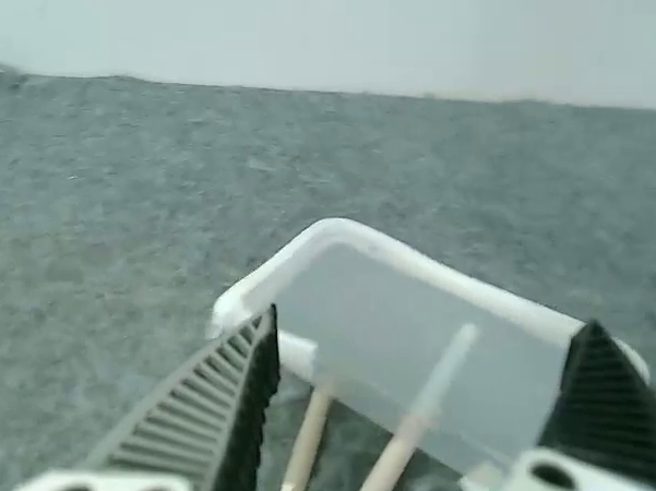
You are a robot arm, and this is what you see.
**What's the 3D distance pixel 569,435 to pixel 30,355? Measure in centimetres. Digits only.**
25.7

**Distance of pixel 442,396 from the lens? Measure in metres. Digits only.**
0.259

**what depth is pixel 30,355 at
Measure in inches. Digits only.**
10.0

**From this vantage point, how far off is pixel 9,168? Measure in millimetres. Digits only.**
341

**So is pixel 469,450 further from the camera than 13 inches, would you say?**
No.

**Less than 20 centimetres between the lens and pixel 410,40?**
No.

